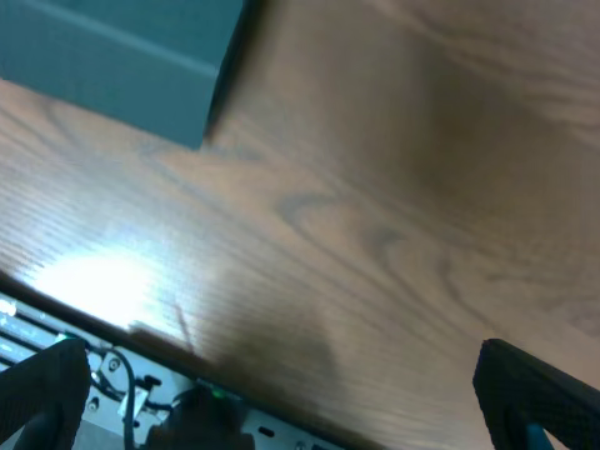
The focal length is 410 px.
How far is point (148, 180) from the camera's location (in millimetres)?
360

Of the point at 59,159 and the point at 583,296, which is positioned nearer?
the point at 59,159

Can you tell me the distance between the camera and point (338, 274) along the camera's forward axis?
395 millimetres

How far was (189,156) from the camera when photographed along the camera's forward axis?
367mm

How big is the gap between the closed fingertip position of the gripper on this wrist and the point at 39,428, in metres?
0.051

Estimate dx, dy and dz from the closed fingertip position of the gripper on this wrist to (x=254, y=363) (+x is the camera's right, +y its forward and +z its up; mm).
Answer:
(-38, 288, -96)

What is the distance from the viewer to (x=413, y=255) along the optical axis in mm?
408

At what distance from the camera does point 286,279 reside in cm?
38.6

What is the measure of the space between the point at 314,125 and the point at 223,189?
0.347 ft

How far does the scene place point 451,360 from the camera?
41.8 centimetres

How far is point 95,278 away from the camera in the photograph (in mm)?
355

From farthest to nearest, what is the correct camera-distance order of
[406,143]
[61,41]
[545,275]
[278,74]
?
1. [545,275]
2. [406,143]
3. [278,74]
4. [61,41]

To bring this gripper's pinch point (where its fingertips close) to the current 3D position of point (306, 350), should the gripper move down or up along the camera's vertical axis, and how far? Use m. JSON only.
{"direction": "down", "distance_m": 0.086}

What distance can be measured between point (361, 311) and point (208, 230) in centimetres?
16.8

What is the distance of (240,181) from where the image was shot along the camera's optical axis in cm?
37.6

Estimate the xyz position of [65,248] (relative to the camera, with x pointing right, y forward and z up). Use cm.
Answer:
(-20.9, 34.9, -2.1)

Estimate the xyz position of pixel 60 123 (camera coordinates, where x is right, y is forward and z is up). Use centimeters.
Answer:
(-21.1, 34.5, 9.0)

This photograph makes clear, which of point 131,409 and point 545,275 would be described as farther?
point 545,275

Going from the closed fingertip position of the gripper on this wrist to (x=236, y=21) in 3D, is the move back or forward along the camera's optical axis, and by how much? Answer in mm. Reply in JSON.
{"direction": "forward", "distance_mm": 194}

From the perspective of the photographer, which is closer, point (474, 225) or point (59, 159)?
point (59, 159)

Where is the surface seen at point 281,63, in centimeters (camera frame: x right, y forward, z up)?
(-1.7, 38.0, 15.2)

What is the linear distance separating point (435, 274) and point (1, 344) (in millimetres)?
402

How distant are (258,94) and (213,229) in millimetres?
133

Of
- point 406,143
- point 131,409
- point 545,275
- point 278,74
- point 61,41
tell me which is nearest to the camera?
point 61,41

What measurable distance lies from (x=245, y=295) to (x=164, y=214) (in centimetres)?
10.6

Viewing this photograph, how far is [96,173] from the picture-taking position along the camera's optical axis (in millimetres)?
352

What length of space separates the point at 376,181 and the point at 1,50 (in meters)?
0.333
